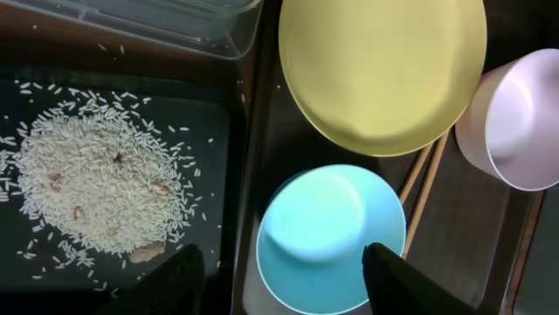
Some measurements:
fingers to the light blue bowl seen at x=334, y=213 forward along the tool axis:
140 millimetres
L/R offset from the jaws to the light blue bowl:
right 49 millimetres
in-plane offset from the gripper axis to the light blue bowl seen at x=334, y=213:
right 49 millimetres, down 87 millimetres
